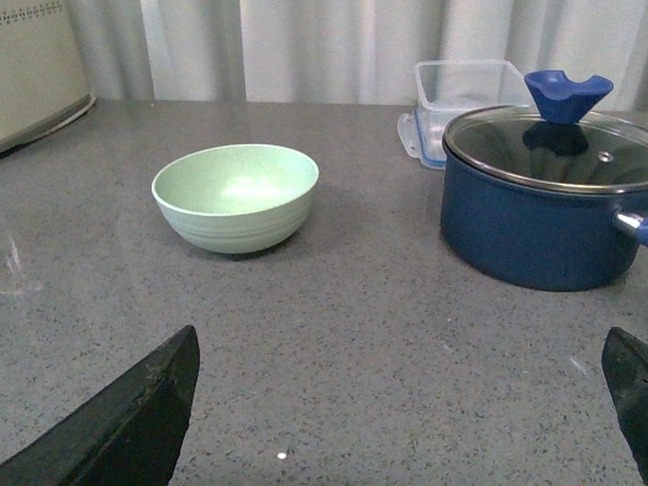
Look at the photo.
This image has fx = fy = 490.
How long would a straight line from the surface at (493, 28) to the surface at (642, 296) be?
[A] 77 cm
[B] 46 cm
B
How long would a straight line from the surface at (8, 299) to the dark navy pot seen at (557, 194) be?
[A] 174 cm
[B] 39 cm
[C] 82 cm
B
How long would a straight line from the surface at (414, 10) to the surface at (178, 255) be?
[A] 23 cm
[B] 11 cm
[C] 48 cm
C
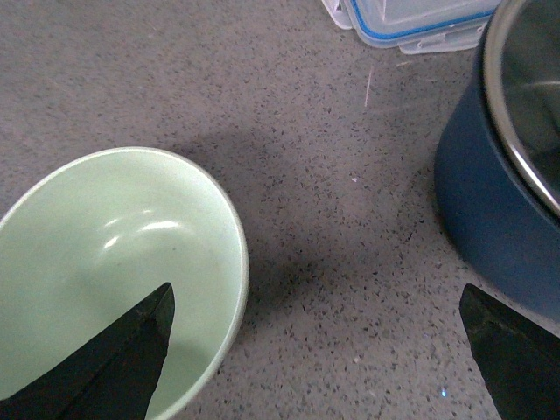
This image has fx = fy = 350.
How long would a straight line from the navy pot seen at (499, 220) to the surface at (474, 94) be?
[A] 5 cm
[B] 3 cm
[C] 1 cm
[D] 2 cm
A
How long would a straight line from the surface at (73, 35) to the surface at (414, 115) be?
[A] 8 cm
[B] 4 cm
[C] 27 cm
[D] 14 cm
C
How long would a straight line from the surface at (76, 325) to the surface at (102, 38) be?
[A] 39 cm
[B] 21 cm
B
